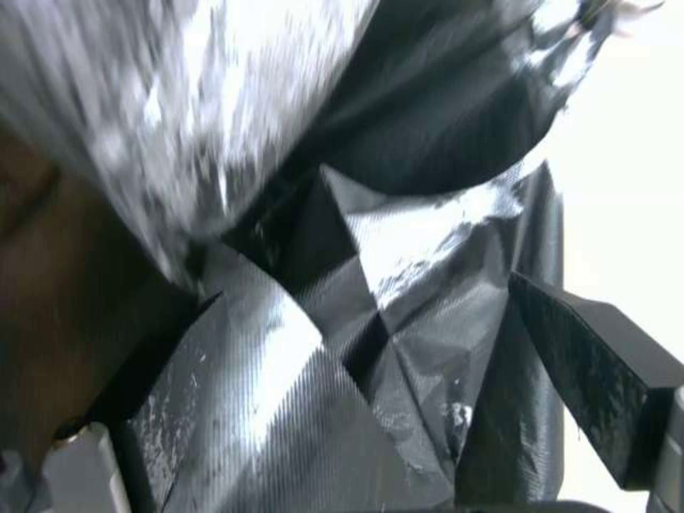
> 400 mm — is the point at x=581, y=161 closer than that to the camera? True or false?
True.
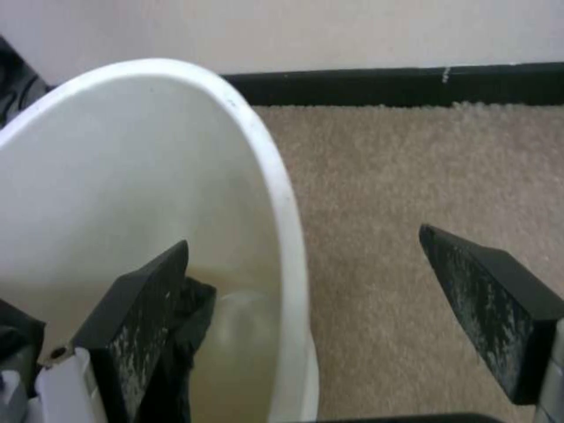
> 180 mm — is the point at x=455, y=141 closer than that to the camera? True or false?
False.
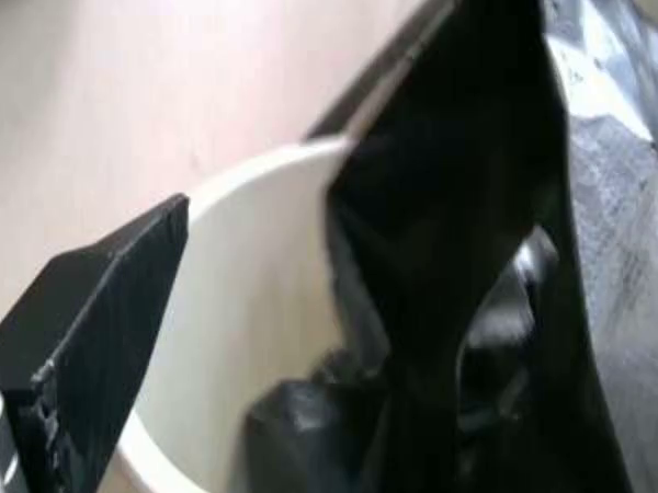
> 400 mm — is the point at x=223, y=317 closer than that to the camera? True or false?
True.
